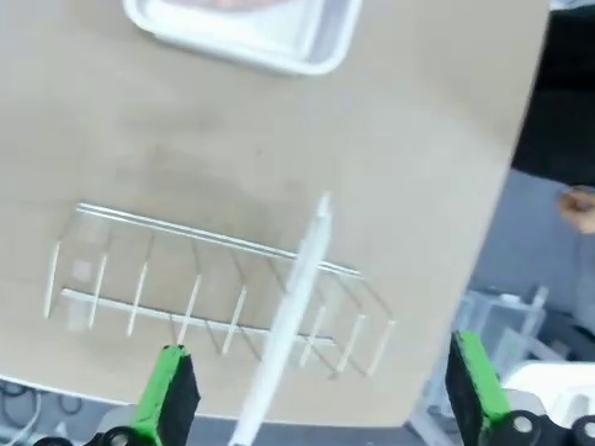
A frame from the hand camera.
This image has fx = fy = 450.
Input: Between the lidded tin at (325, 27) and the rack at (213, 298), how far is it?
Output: 28.7 centimeters
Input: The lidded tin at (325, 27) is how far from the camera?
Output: 39.0 centimeters
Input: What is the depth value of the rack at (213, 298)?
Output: 44.9 centimeters
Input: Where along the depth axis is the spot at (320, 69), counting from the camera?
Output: 35.9 centimeters
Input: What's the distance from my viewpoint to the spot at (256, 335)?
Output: 47.1 centimeters
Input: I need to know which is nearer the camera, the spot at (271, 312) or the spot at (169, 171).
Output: The spot at (169, 171)
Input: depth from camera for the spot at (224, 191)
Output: 42.5 centimeters
